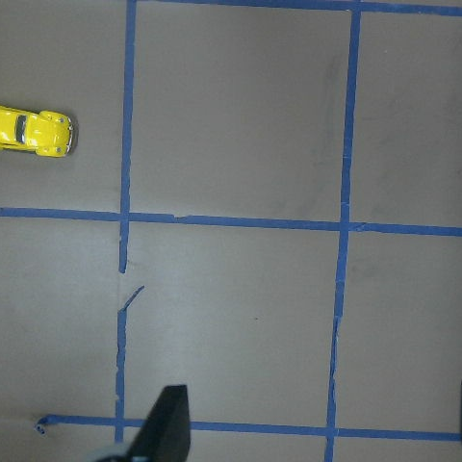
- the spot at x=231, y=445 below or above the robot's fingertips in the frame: below
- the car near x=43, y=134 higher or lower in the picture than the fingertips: higher
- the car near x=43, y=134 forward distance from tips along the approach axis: 32.0cm
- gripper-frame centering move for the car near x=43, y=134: left 27.1cm / up 13.1cm
